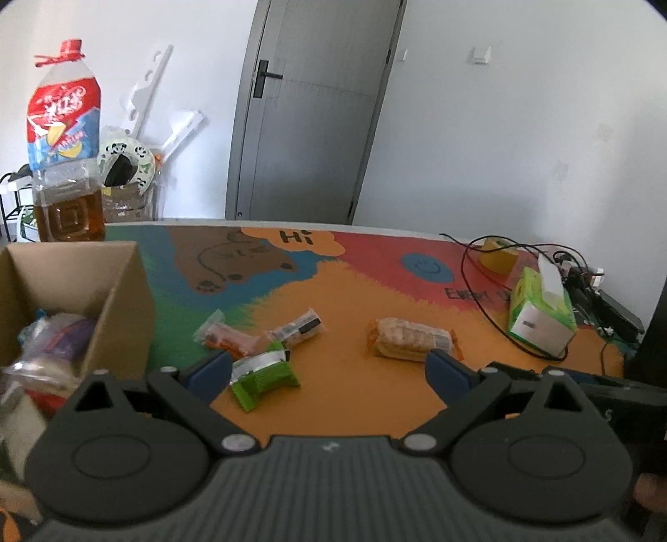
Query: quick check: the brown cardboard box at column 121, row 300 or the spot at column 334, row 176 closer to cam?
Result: The brown cardboard box at column 121, row 300
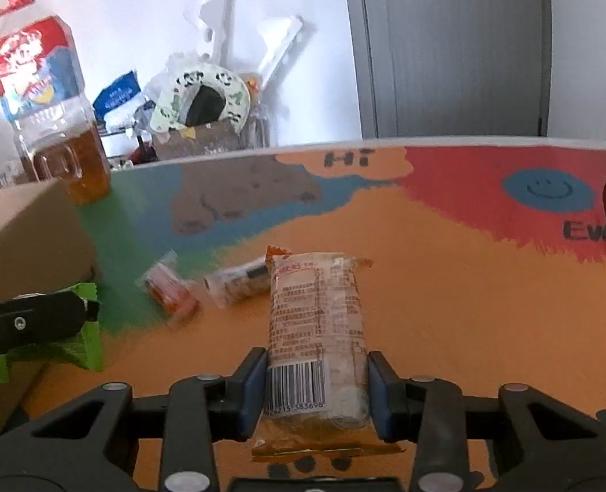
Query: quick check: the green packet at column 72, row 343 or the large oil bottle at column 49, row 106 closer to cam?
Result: The green packet
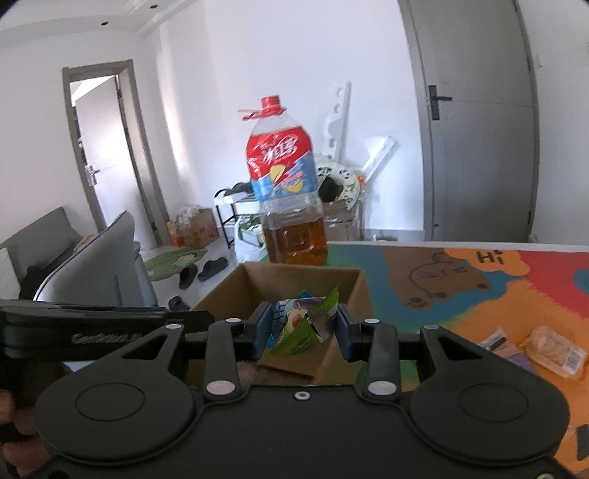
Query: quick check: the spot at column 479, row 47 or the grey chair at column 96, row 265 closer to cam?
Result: The grey chair at column 96, row 265
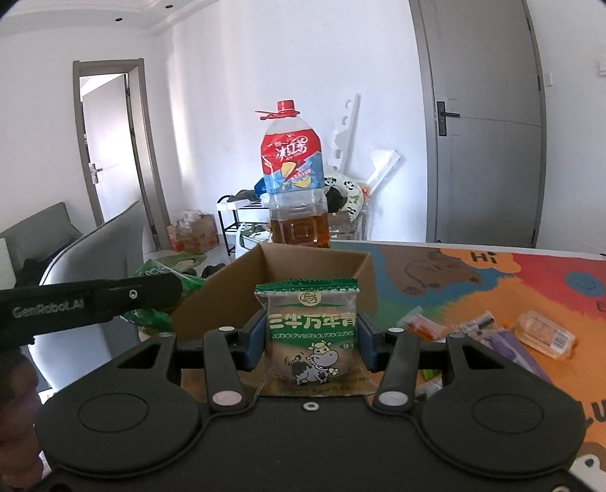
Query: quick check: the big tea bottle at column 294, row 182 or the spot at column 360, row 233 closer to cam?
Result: The big tea bottle at column 294, row 182
